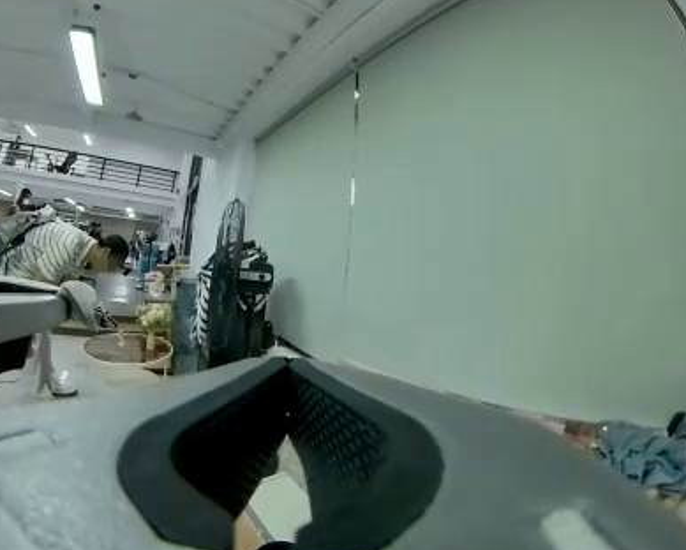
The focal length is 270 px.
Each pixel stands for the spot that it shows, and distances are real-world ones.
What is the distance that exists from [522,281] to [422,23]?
1.32 meters

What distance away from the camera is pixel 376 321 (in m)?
1.35

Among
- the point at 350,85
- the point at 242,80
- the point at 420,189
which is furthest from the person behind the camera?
the point at 242,80

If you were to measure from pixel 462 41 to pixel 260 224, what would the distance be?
2.05 metres

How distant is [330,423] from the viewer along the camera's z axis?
8.7 cm

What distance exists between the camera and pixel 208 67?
1646mm

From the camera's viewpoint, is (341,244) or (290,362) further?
(341,244)

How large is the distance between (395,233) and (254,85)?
189.2 cm

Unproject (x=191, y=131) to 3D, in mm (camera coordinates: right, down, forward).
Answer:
(-1843, -1754, 2643)

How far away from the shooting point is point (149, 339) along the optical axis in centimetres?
160.7

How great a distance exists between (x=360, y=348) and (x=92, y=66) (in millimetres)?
2974

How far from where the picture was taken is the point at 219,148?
2852 millimetres

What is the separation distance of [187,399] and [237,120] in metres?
2.87

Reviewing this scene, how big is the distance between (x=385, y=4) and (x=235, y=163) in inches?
80.77

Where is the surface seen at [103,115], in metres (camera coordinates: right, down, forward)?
(-2.925, -1.909, 2.106)

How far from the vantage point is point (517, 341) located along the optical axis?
2.961 ft

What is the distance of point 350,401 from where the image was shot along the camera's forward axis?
0.08 metres

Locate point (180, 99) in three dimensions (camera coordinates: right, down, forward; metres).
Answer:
(-1.606, -1.758, 2.015)

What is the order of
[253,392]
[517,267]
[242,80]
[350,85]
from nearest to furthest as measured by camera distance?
[253,392]
[517,267]
[350,85]
[242,80]

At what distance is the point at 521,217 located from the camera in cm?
87.6

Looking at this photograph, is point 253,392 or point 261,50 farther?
point 261,50

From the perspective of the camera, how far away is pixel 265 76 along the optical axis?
71.27 inches
